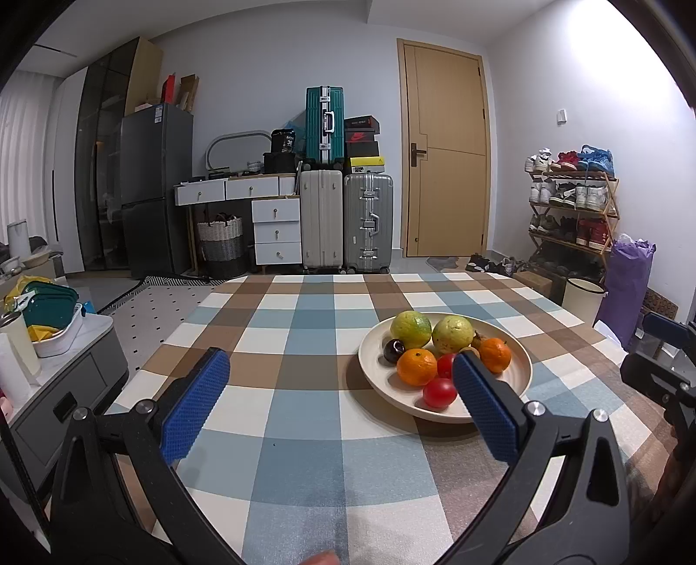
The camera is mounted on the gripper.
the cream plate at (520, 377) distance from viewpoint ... 0.23 m.
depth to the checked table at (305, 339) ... 0.36 m.
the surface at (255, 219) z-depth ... 1.96 m.
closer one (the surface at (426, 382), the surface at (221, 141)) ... The surface at (426, 382).
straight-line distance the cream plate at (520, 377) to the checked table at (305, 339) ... 0.28 m.
